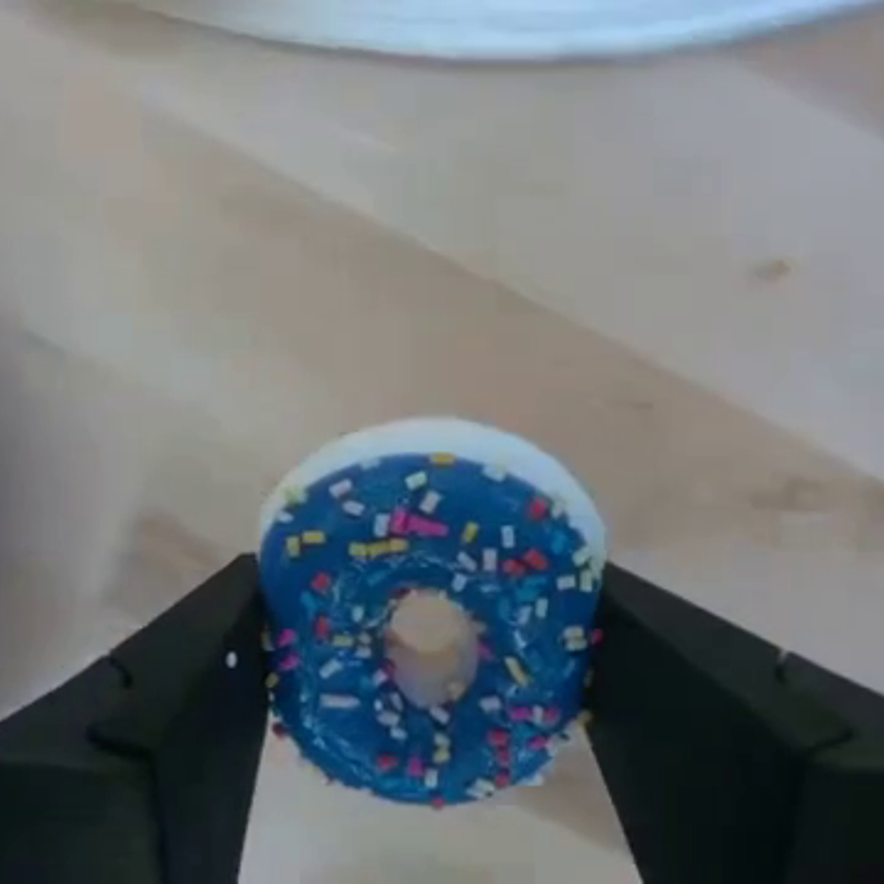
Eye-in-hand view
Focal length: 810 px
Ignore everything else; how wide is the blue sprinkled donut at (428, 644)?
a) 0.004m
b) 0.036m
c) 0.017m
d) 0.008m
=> b) 0.036m
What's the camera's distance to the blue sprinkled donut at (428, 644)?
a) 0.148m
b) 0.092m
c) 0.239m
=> b) 0.092m
